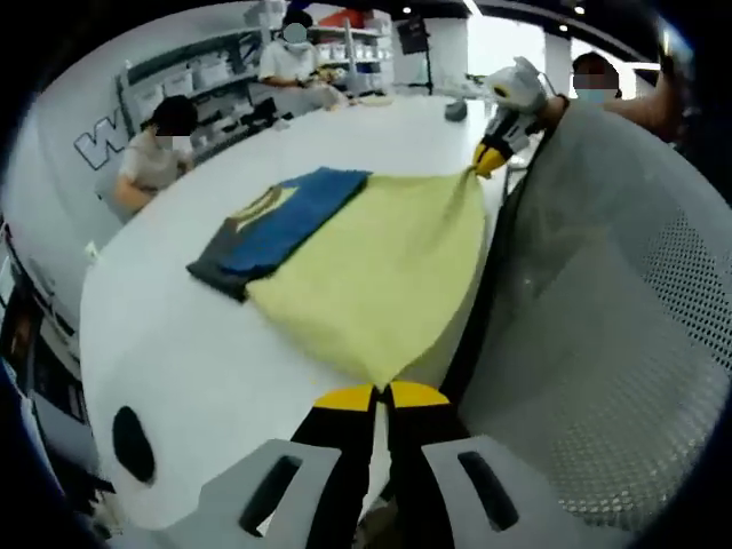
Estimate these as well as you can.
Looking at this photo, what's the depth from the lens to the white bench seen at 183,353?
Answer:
about 226 mm
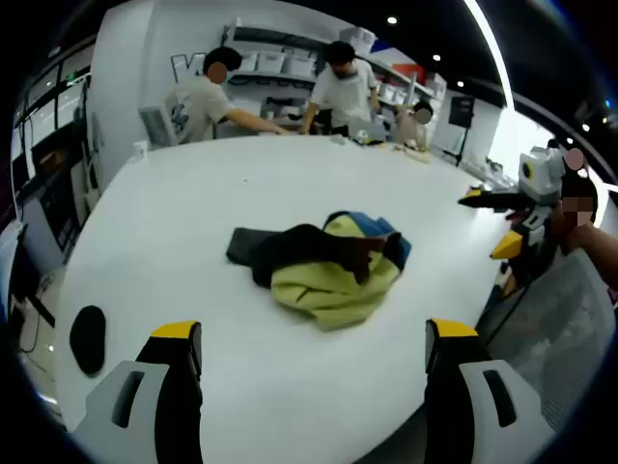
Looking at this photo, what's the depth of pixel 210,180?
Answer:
about 513 mm
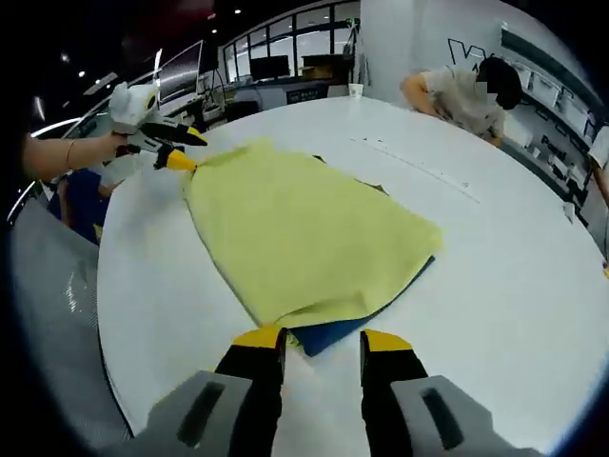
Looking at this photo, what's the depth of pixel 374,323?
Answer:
about 149 mm
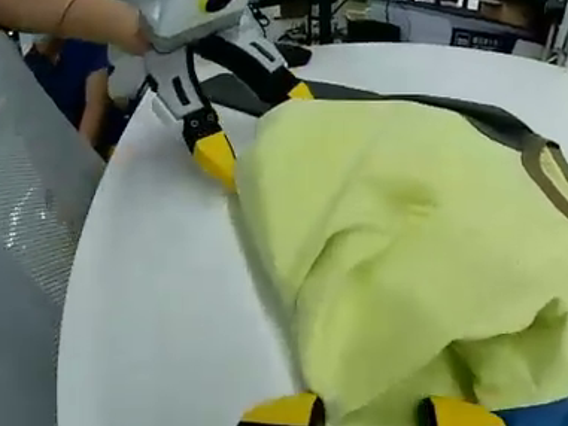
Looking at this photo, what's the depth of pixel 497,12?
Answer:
about 1524 mm
